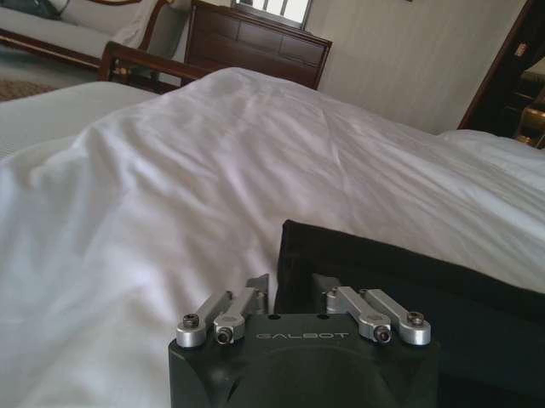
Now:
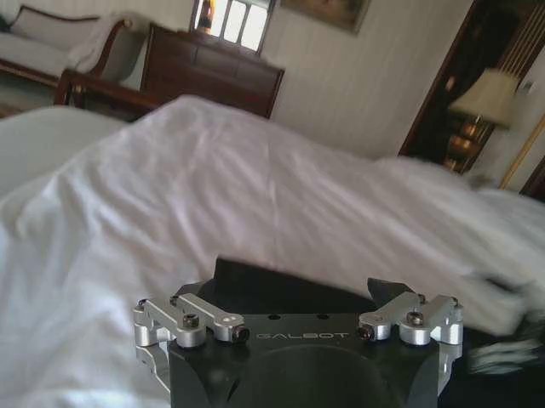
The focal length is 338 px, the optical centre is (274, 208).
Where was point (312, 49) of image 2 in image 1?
[361, 19]
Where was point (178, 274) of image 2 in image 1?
[234, 242]
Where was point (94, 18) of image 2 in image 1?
[136, 0]
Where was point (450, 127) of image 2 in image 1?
[522, 97]
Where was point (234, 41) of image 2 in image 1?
[278, 13]
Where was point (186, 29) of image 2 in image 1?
[227, 4]
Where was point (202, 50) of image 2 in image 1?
[244, 25]
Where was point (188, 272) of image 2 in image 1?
[247, 240]
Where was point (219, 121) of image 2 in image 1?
[267, 88]
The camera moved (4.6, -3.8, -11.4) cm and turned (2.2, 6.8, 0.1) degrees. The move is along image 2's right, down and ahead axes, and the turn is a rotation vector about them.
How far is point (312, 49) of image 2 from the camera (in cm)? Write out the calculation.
In image 1: (361, 19)
Lens distortion: small
With the camera's turn undone = (361, 19) rotated by (-2.2, -6.8, -0.1) degrees = (318, 40)
Shift in y = 40 - 49 = -9 px, too small to triangulate
Estimated depth ~ 329.8 cm
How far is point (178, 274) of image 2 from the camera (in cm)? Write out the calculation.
In image 1: (234, 242)
Lens distortion: small
With the camera's turn undone = (234, 242) rotated by (-2.2, -6.8, -0.1) degrees = (192, 256)
Shift in y = 256 - 274 = -18 px
Pixels from centre = 256 - 208 = 48 px
Depth = (focal length * move down - pixels from centre * move ahead) / shift = (338 * (-3.8) - 48 * (-11.4)) / (-18) = (-1284.4 - (-547.2)) / (-18) = -737.2 / (-18) = 41.0 cm
